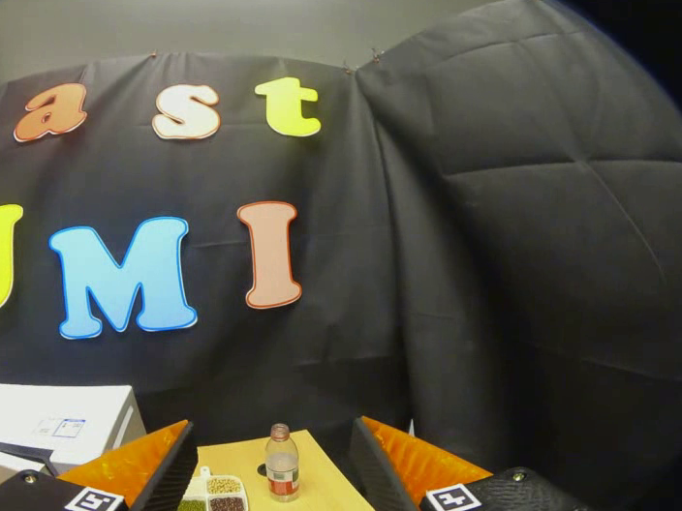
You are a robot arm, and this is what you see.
Which is closer to where the photo was taken from, the point at <491, 410> or the point at <260, 67>? Answer in JSON.
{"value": "point at <491, 410>"}

If I'm looking through this camera, how far away is the point at <389, 350> in cm? Answer in JSON.
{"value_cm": 80.7}

Depth reading at the point at <224, 452> in cm? Answer in JSON.
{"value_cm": 55.1}

